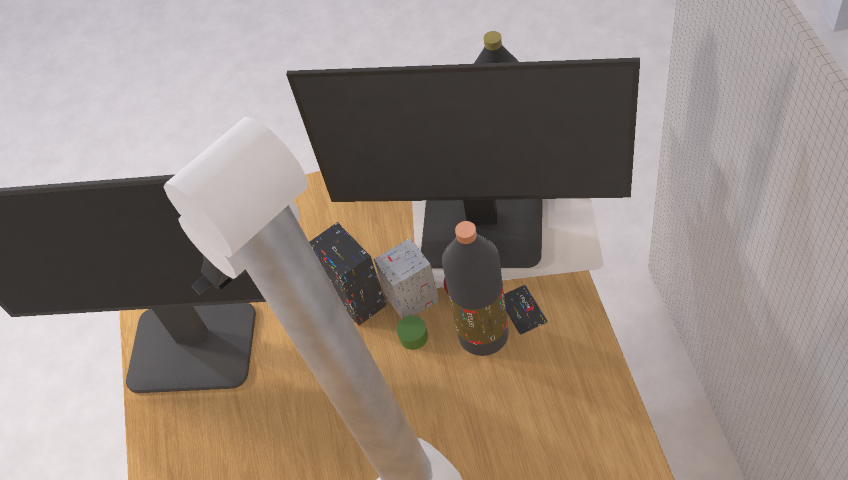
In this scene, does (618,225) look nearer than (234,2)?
Yes

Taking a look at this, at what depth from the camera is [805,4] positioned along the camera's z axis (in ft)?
9.815

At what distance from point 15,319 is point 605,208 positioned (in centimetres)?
169.5

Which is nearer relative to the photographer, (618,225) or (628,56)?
(618,225)

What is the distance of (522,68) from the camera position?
4.622 ft

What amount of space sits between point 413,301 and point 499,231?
0.223 metres

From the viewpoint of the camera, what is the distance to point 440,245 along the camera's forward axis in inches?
68.85

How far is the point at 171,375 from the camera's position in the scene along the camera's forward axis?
5.477 ft

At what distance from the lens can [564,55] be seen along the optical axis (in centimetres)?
300.7

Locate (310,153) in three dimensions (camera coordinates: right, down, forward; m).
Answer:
(-0.347, -0.264, 2.916)

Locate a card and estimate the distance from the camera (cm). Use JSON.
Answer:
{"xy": [523, 310], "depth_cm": 165.9}

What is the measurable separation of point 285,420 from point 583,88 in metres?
0.730

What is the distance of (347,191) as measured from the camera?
1.695 meters

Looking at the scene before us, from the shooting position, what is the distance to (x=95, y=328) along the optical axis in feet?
8.709

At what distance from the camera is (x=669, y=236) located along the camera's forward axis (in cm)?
224.6

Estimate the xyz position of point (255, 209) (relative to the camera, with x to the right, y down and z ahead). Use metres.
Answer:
(-0.156, -0.028, 0.886)

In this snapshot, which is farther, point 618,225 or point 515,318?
point 618,225

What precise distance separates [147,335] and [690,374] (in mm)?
1315
